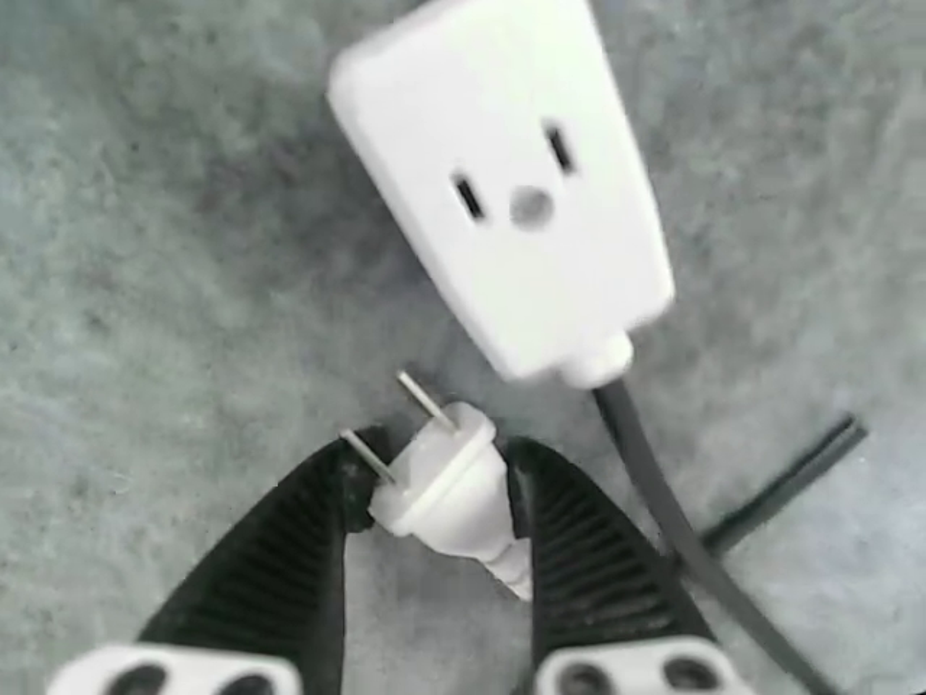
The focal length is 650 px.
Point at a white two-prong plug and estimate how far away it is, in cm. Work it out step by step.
Position in the image: (442, 495)
Endpoints: (423, 541), (486, 417)
Span in the image = sqrt((486 - 423)^2 + (541 - 417)^2) = 139 px
Physical span: about 2.2 cm
Depth = focal length * physical span / span in the image = 650 * 2.2 / 139 = 10.3 cm
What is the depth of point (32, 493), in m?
0.118
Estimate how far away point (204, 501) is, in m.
0.120
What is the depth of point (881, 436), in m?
0.120
